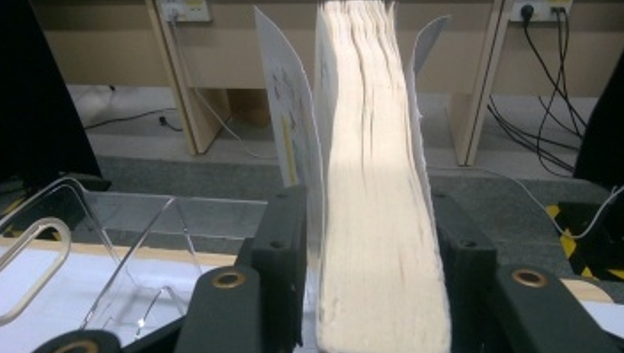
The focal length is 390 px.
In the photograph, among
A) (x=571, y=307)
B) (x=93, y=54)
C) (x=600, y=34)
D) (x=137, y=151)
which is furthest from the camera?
(x=137, y=151)

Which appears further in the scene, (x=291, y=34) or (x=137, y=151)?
(x=137, y=151)

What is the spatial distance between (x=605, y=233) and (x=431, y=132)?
816mm

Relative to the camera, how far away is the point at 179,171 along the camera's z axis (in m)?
1.65

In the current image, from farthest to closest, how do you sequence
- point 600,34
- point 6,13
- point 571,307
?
1. point 600,34
2. point 6,13
3. point 571,307

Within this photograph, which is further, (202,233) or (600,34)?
(600,34)

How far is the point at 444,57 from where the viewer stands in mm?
1336

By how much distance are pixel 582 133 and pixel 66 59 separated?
2125mm

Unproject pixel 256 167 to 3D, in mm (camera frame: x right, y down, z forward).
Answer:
(-235, -36, 1641)

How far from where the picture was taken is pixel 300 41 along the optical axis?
137.5cm

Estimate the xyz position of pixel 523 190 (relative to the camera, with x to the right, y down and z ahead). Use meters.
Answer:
(0.811, 0.054, 1.447)

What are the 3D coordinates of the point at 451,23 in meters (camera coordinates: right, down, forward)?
(0.456, -0.499, 1.265)

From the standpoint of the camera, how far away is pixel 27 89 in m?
1.22

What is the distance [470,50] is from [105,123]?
177.0 cm

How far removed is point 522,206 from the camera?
137.7 cm

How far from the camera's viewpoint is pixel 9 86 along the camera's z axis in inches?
47.46

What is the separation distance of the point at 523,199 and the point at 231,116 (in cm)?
136.1

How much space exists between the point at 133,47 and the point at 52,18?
0.995 ft

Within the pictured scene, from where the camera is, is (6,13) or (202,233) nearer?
(202,233)

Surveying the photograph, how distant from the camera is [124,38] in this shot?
1.47 m

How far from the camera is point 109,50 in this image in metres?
1.51

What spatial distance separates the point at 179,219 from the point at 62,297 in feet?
0.62

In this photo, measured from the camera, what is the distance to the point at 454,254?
0.07m
